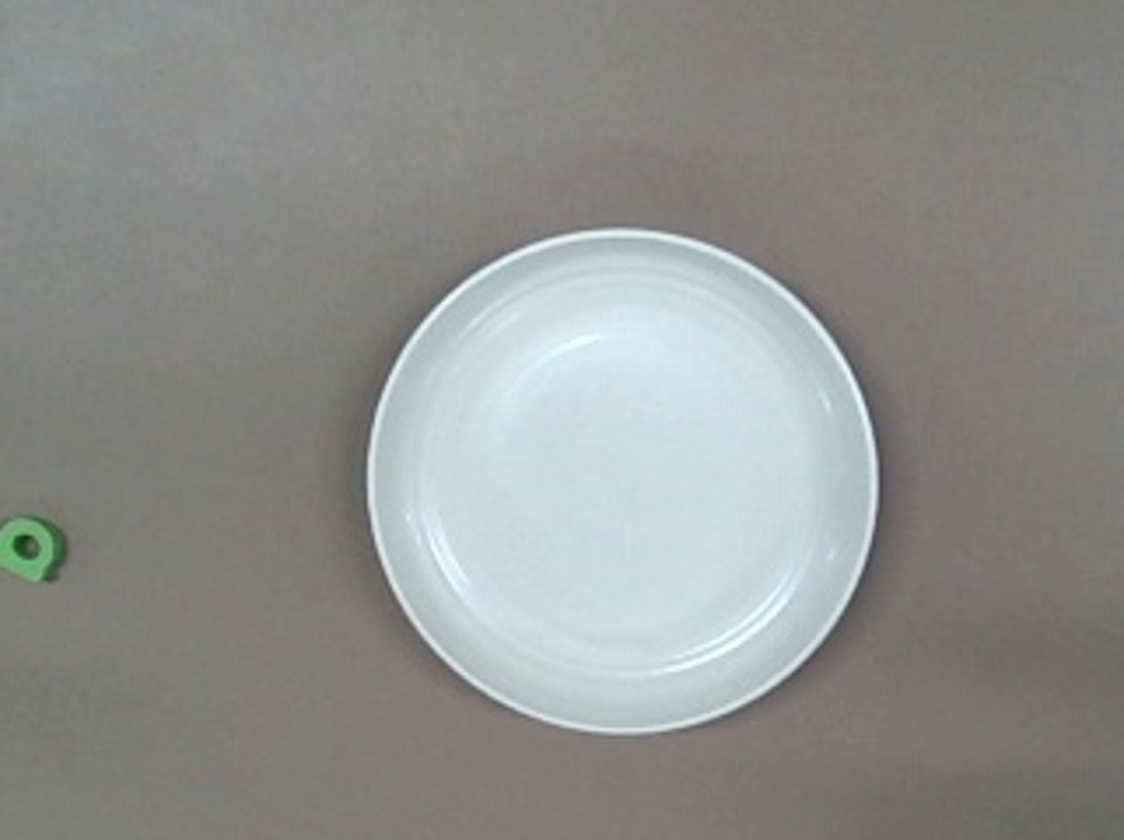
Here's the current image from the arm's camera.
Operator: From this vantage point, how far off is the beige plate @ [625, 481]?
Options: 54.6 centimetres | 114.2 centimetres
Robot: 54.6 centimetres
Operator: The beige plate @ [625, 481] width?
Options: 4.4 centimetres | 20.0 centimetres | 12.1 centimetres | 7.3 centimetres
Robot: 20.0 centimetres
